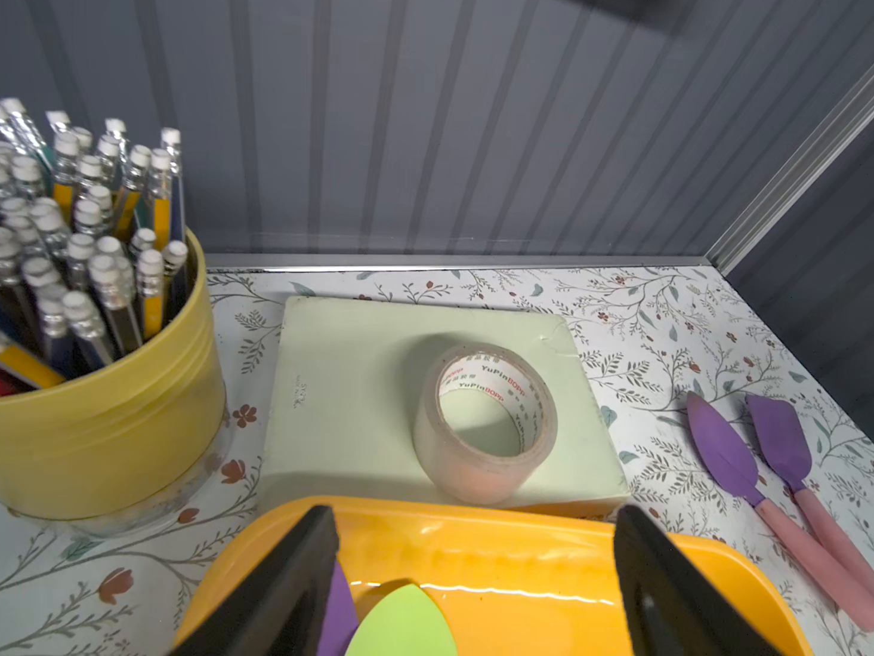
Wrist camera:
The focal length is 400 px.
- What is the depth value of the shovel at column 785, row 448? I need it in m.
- 0.445 m
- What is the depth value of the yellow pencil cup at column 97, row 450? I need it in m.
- 0.171 m
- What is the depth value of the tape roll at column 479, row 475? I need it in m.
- 0.252 m
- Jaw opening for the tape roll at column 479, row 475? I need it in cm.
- 9.2 cm
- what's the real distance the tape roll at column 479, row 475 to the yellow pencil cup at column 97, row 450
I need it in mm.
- 188 mm
